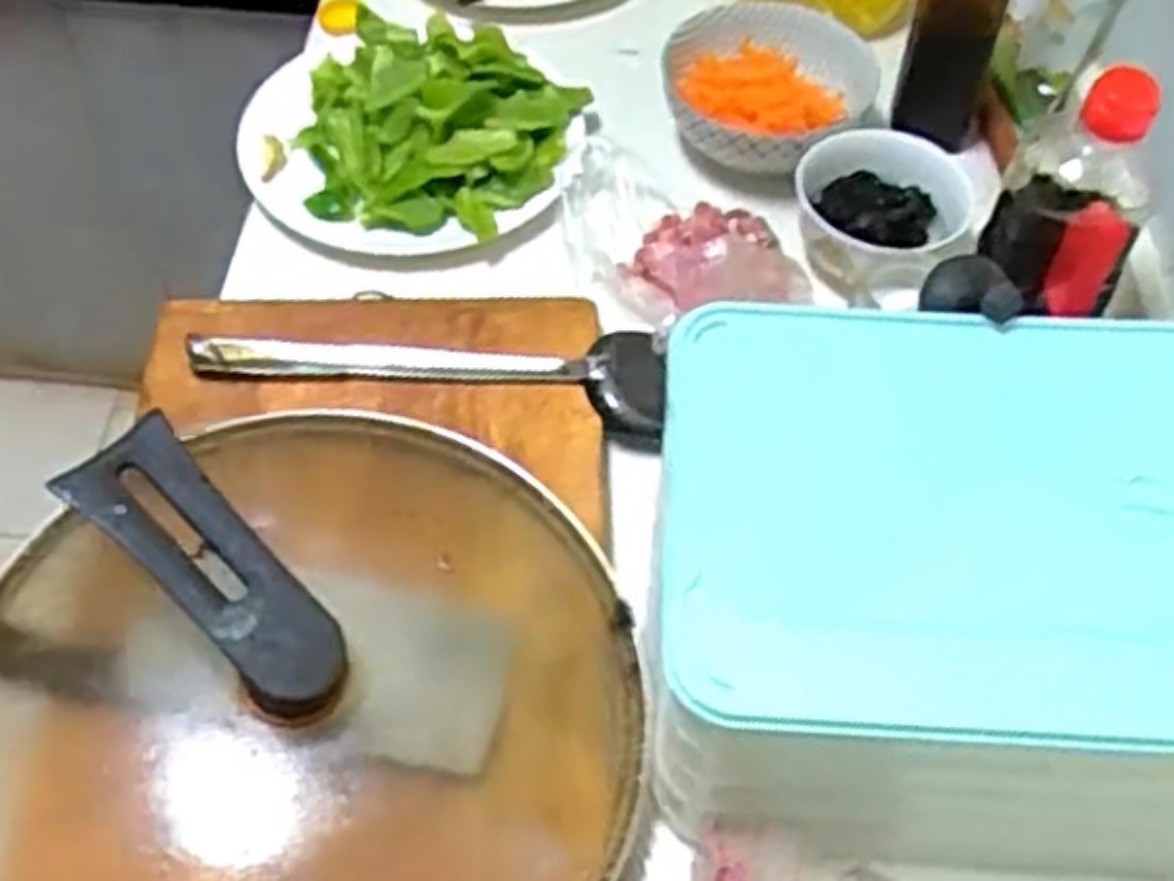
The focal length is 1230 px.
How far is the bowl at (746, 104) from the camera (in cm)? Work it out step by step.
Edges: (663, 89), (879, 89)
Actual span ≈ 16.1 cm
Apparent span = 879 − 663 = 216 px
Distance = focal length × actual span / apparent span = 1230 × 16.1 / 216 = 91.7 cm
